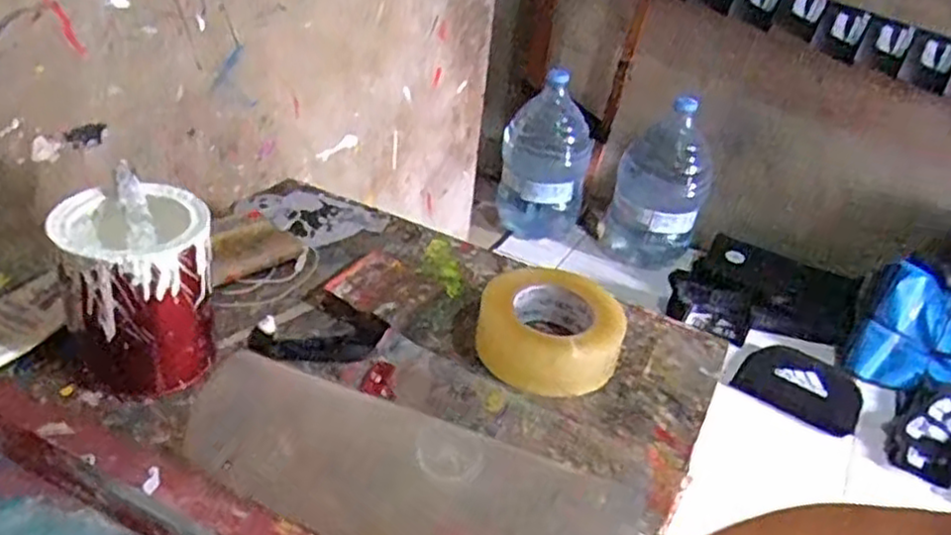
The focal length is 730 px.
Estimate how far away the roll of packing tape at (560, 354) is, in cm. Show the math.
Edges: (475, 331), (626, 331)
Real size ≈ 14.2 cm
Size in pixels = 626 − 475 = 151 px
Depth = focal length × real size ÷ size in pixels = 730 × 14.2 ÷ 151 = 68.6 cm
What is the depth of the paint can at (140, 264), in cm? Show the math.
Edges: (124, 161), (124, 396)
Real size ≈ 18.8 cm
Size in pixels = 396 − 161 = 235 px
Depth = focal length × real size ÷ size in pixels = 730 × 18.8 ÷ 235 = 58.4 cm
